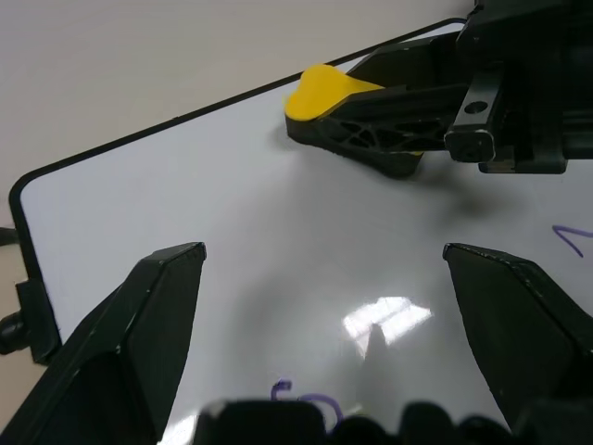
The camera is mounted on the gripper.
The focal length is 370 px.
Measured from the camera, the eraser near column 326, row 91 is 17 centimeters away.
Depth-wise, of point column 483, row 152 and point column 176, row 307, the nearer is point column 176, row 307.
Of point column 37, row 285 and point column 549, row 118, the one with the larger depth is point column 37, row 285.
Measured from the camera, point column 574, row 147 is 12 centimeters away.
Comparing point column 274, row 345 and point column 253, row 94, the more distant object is point column 253, row 94.
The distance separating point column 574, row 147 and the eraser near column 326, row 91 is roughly 10 centimeters.
